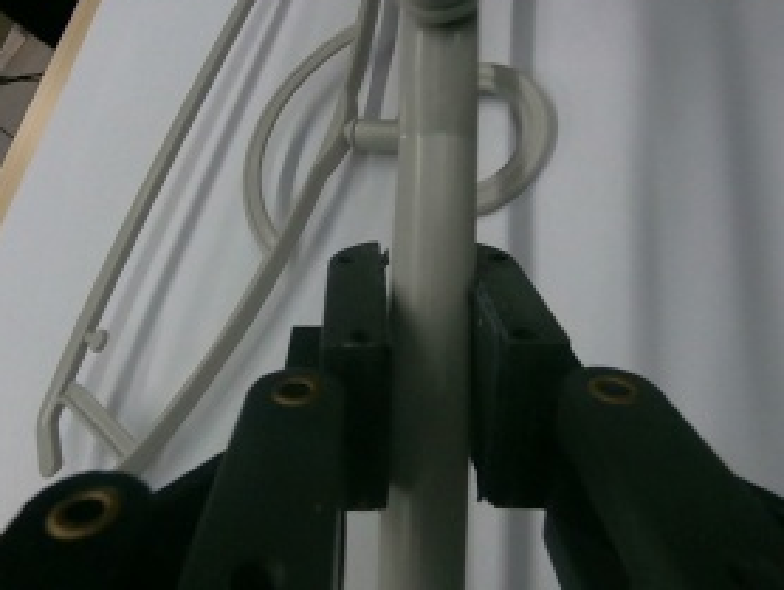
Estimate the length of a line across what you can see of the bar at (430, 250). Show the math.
Real span ≈ 1.3 cm
Endpoints: (393, 250), (475, 251)
Span in the image = sqrt((475 - 393)^2 + (251 - 250)^2) = 82 px
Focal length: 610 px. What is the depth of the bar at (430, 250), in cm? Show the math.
Depth = focal length * real span / span in the image = 610 * 1.3 / 82 = 9.7 cm
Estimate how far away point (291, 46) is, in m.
0.336
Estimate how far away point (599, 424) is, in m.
0.065
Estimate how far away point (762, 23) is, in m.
0.203
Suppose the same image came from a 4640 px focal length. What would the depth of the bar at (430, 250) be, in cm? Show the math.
Depth = focal length * real span / span in the image = 4640 * 1.3 / 82 = 73.6 cm
